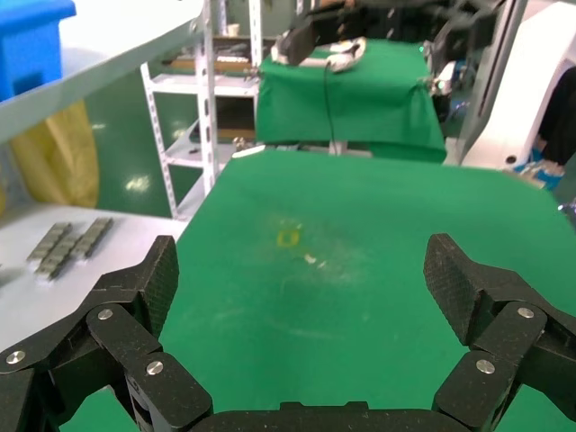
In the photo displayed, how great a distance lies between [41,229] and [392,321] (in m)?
0.616

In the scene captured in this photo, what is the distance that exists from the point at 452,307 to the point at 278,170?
606 millimetres

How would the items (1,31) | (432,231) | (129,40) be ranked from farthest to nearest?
(432,231) > (129,40) > (1,31)

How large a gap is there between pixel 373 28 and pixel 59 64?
245mm

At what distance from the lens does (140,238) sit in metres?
0.696

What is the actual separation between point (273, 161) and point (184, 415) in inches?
27.40

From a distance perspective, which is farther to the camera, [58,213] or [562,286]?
[58,213]

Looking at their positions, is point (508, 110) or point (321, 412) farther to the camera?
point (508, 110)

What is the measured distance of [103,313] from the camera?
0.105 meters

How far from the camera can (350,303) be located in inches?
18.95

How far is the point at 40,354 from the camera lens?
91 mm

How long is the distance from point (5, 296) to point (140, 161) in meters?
1.782

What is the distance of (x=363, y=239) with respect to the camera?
580mm

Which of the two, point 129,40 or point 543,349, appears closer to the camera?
point 543,349

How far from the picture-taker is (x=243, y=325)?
0.447m

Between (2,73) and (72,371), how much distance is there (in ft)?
0.768

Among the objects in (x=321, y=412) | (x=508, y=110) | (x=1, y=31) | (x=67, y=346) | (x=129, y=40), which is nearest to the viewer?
(x=321, y=412)

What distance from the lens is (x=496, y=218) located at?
63.1 cm

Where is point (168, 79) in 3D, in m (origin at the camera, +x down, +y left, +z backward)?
(-0.493, 0.432, -1.404)

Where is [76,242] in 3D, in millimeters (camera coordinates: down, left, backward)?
(46, 365, -661)

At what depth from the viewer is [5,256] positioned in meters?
0.622

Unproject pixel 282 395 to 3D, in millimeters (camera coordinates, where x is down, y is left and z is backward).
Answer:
(177, 6, -382)

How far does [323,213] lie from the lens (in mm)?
627
